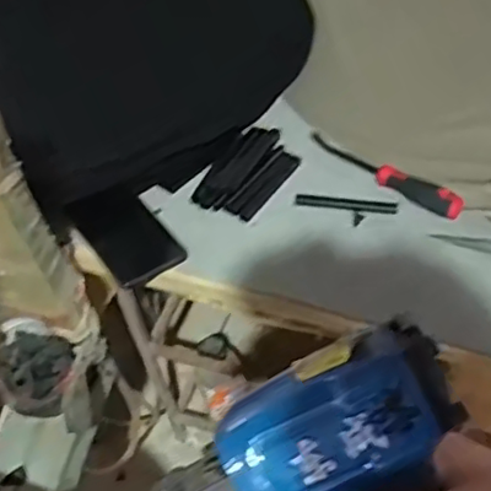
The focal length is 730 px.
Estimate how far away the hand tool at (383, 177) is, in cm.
81.7
